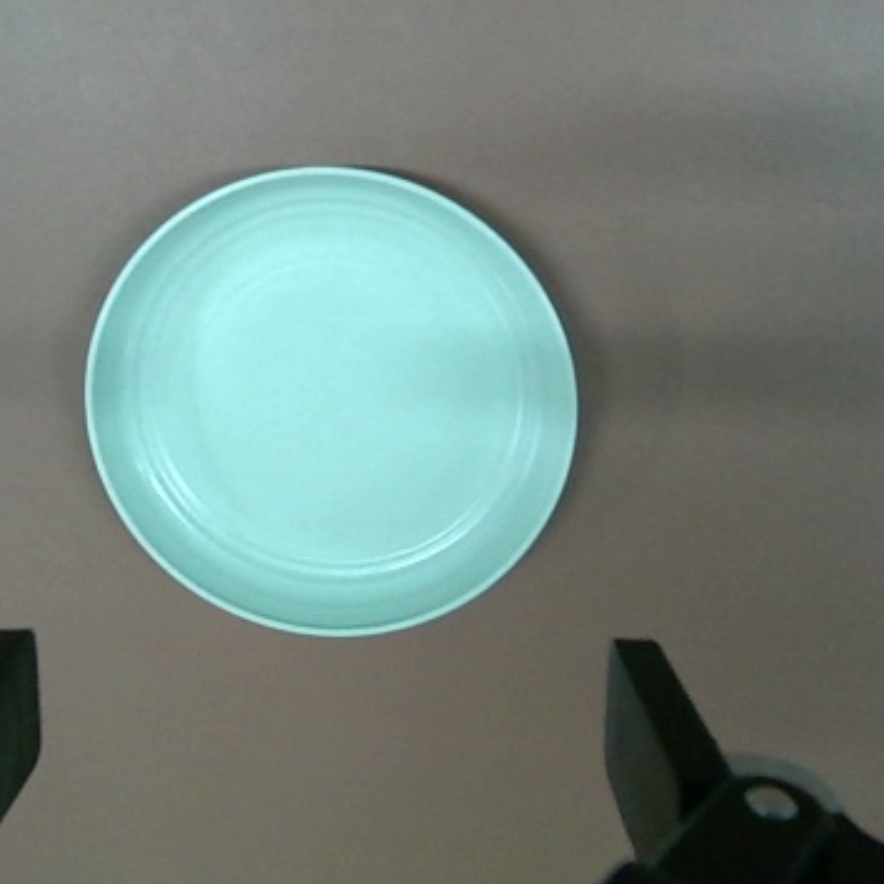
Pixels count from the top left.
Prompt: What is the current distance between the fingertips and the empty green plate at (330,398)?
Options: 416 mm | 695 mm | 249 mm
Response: 249 mm

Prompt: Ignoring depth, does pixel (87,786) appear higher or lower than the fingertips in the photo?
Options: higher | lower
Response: lower

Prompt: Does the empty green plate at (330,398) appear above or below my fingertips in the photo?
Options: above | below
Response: above

